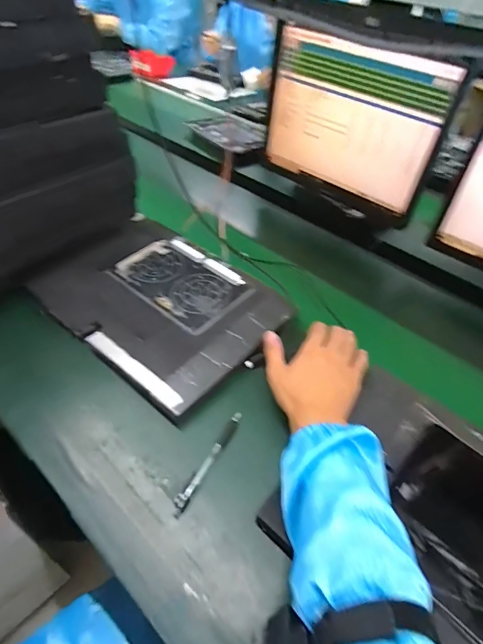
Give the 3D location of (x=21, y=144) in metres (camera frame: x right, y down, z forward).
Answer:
(-0.277, -0.224, 0.487)

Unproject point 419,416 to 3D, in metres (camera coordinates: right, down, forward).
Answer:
(0.224, 0.119, 0.485)

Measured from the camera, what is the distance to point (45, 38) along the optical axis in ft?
1.48

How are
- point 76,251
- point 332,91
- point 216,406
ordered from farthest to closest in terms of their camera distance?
point 332,91, point 76,251, point 216,406

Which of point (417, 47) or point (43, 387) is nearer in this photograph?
point (417, 47)

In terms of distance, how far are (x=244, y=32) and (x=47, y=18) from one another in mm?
1308

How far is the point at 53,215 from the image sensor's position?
57.4 cm

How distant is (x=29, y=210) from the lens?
21.28 inches

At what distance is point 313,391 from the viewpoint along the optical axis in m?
0.46

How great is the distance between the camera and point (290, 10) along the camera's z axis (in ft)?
1.40

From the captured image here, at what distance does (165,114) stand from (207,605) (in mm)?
1526

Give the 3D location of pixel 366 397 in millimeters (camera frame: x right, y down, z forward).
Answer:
(160, 96, 493)

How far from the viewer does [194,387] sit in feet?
1.62

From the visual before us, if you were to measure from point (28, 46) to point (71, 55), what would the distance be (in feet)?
0.18

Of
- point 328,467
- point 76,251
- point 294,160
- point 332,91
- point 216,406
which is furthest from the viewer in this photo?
point 294,160

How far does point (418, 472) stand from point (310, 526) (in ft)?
1.26

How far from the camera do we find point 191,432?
480 millimetres

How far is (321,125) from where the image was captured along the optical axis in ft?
2.58

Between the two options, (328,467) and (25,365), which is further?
(25,365)

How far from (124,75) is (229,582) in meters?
1.67

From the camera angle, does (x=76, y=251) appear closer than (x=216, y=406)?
No

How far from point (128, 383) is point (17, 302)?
0.25 meters

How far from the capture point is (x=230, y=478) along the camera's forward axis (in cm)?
43.6
